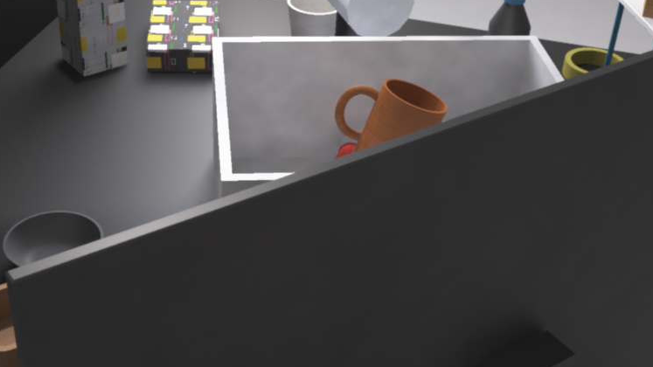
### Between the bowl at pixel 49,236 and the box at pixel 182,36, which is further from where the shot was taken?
The box

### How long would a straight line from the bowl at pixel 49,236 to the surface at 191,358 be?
72 centimeters

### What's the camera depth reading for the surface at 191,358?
46 centimeters

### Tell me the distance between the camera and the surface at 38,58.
148 centimeters

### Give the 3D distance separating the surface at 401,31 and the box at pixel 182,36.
36 centimeters

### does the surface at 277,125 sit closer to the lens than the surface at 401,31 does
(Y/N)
Y

